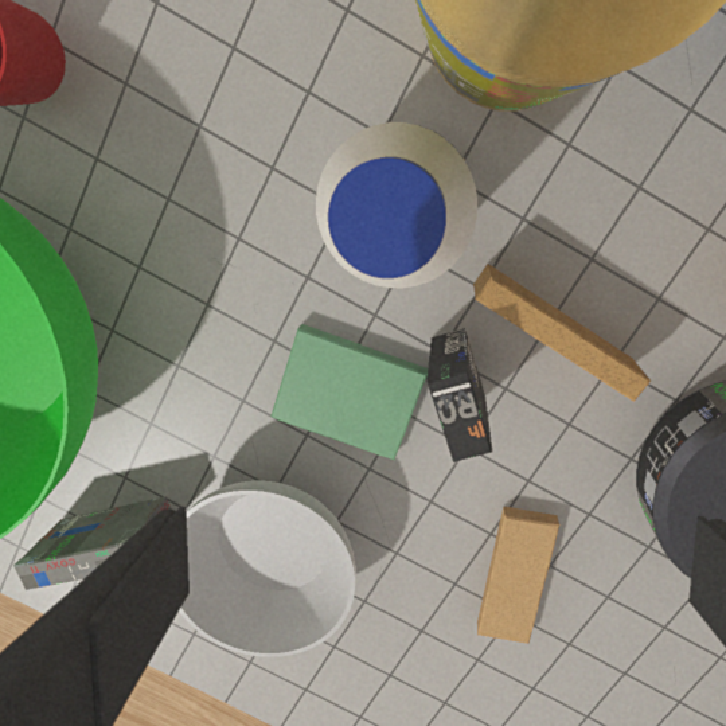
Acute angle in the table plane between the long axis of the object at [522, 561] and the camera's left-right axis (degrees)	82
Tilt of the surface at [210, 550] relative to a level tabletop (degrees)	46
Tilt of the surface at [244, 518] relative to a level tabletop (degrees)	0
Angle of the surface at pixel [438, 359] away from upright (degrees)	0
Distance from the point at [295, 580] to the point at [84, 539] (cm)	9.4
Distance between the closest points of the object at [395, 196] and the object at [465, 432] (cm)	3.5
